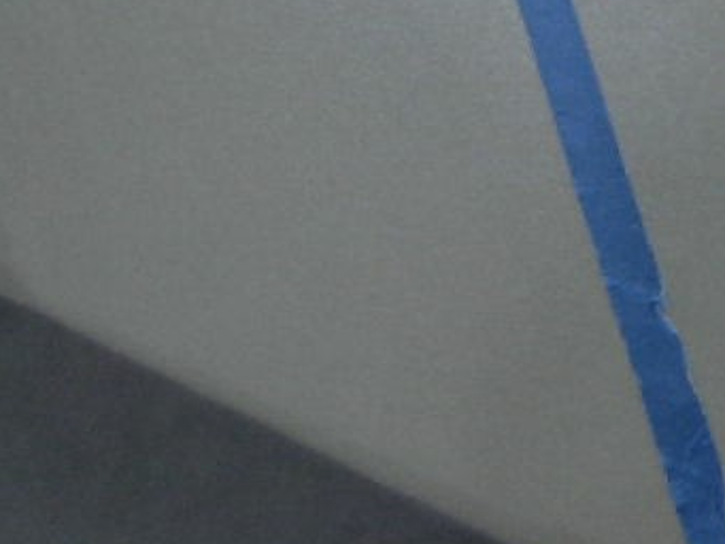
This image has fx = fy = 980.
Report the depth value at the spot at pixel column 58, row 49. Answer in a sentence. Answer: The spot at pixel column 58, row 49 lies at roughly 7.9 inches from the camera.
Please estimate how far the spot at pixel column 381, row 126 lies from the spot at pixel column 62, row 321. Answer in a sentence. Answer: The real-world distance between the spot at pixel column 381, row 126 and the spot at pixel column 62, row 321 is approximately 2.9 inches.
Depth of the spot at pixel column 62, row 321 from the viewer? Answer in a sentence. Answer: The spot at pixel column 62, row 321 lies at roughly 7.8 inches from the camera.
